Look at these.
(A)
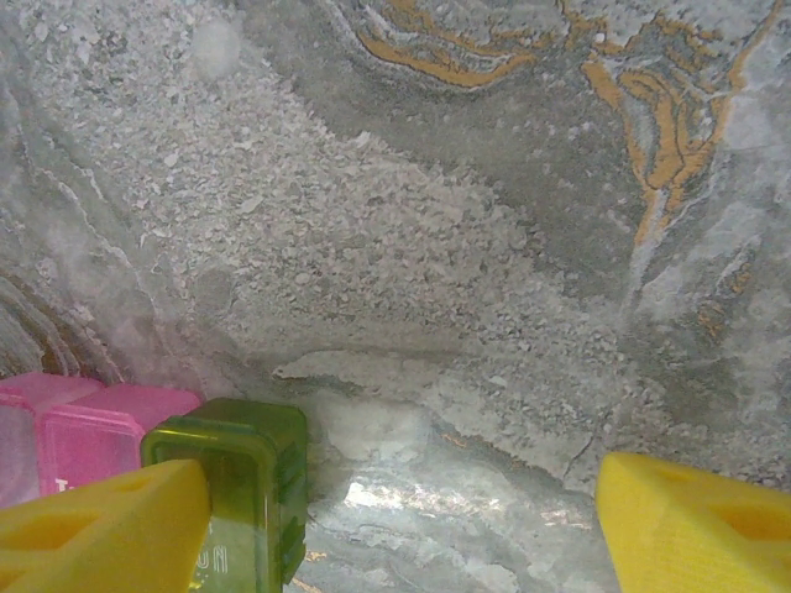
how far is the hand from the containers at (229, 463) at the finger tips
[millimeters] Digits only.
34
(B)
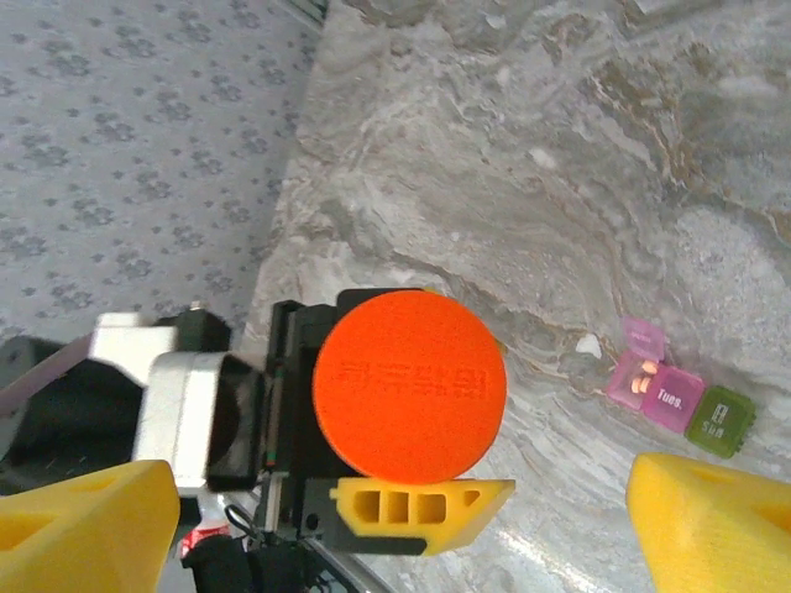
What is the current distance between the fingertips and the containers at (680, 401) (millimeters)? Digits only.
299
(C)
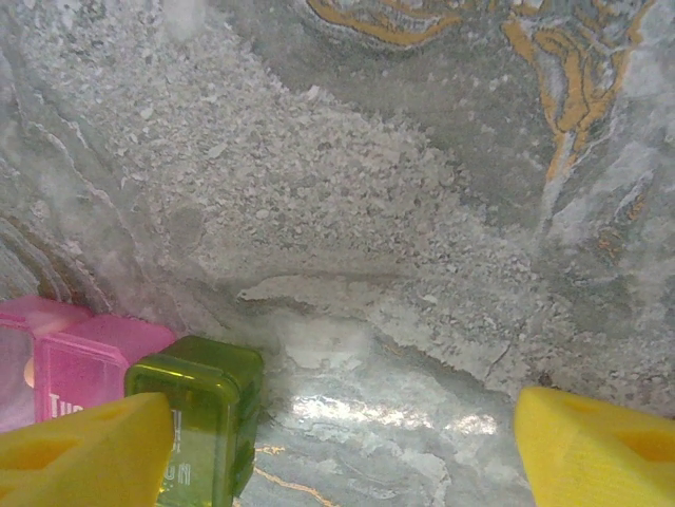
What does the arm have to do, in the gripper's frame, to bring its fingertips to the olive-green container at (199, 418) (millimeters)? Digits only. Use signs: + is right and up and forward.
[-34, -4, 1]
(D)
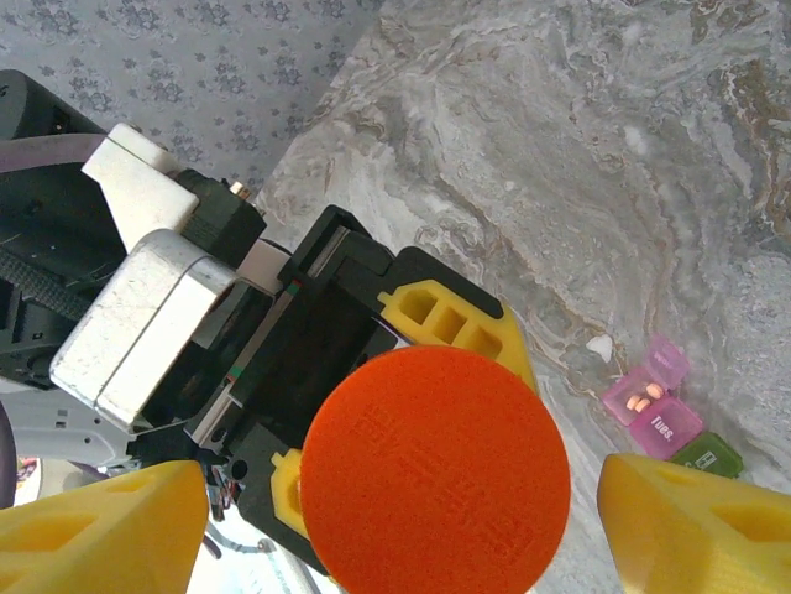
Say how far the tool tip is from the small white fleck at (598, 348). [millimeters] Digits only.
327
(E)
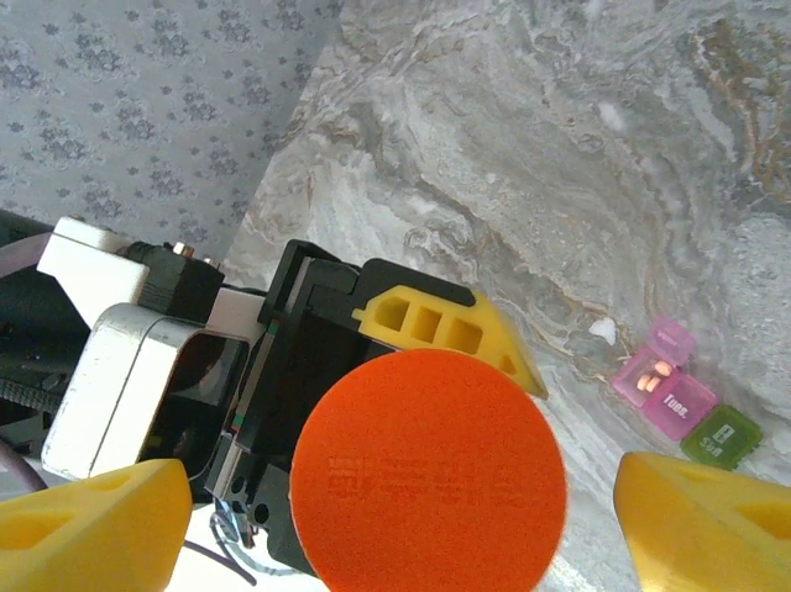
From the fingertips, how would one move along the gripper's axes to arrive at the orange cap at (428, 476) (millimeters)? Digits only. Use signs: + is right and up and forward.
[4, 8, -7]
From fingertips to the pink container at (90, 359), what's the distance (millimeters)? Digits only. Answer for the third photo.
65
